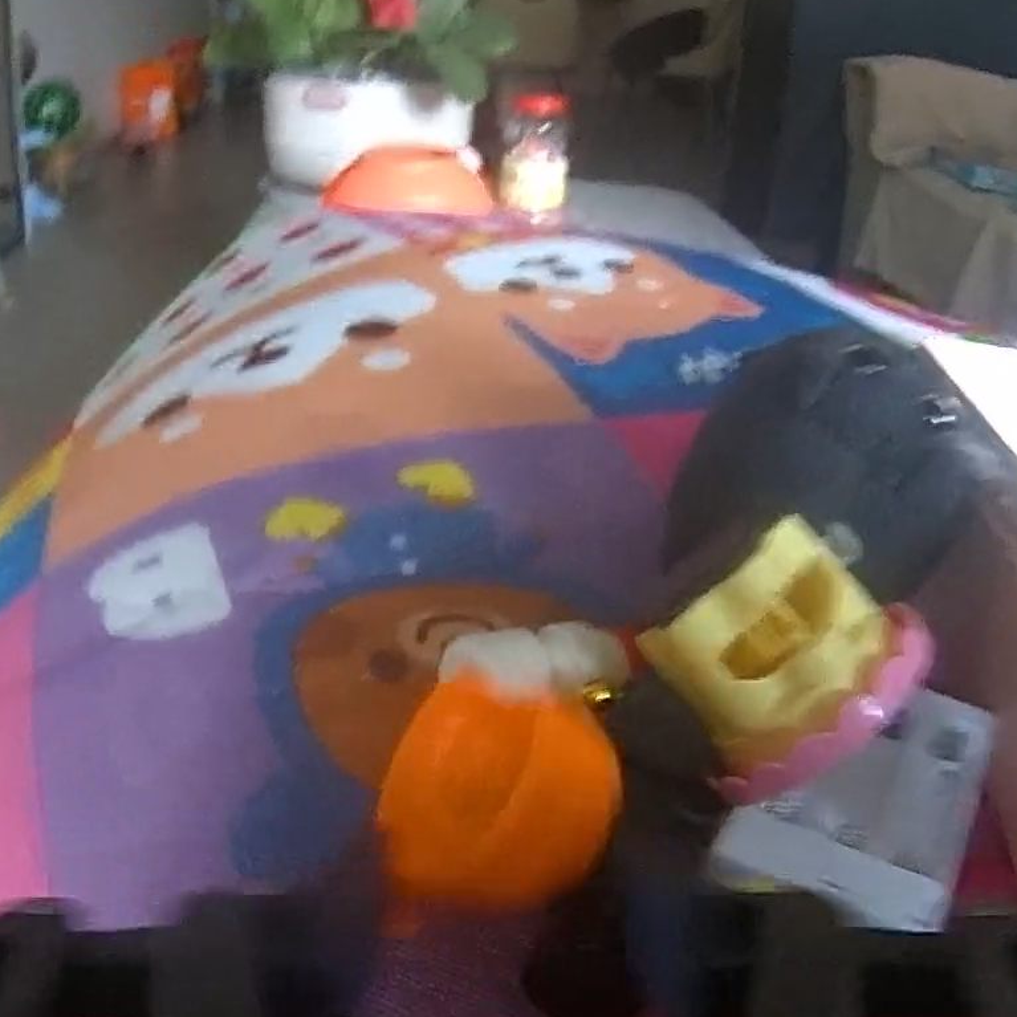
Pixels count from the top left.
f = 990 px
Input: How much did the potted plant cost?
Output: I can't tell the plant's price from this photo.
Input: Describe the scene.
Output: A table is covered with a colorful cloth printed with cartoon faces, and several items sit on it, including an orange rounded object, a yellow and pink object and a dark round item. Farther back there are a plant in a white pot, an orange dome-shaped object and a jar with a red lid. A chair draped in beige fabric stands to the right.
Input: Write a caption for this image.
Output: Colorful odds and ends rest on a bright cartoon-print tablecloth.
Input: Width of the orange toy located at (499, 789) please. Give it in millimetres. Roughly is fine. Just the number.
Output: 42
